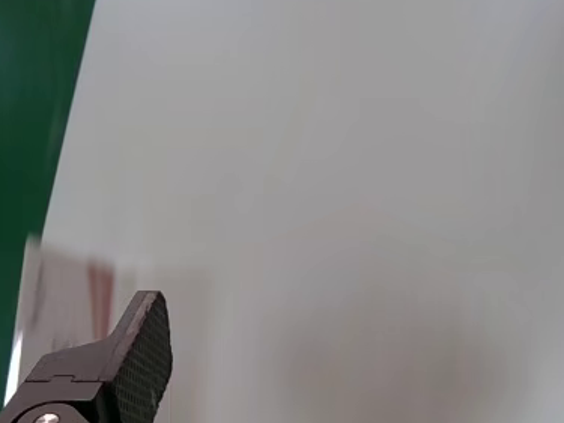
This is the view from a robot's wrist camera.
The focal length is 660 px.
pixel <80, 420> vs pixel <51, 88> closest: pixel <80, 420>
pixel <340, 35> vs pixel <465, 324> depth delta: 7.2cm
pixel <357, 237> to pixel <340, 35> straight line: 15.8cm
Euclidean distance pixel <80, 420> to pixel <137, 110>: 43.2cm
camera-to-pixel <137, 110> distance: 51.8cm
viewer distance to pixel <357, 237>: 46.7cm
